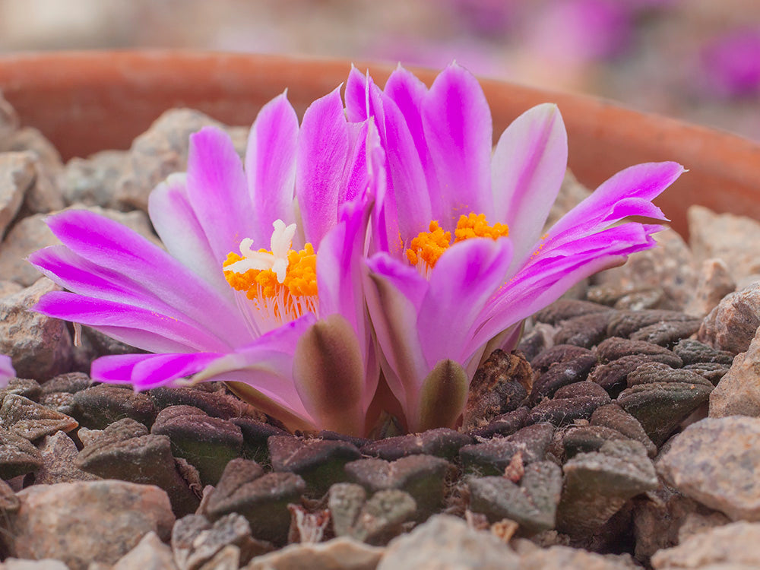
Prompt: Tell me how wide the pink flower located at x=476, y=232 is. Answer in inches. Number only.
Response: 1.4

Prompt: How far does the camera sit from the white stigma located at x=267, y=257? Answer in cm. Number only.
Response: 13.5

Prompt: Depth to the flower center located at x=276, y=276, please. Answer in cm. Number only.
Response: 13.6

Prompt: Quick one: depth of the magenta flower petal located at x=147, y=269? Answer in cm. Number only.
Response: 14.0

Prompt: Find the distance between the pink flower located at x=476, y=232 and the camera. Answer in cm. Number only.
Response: 13.9

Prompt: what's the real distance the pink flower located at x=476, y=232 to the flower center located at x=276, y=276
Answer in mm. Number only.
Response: 21

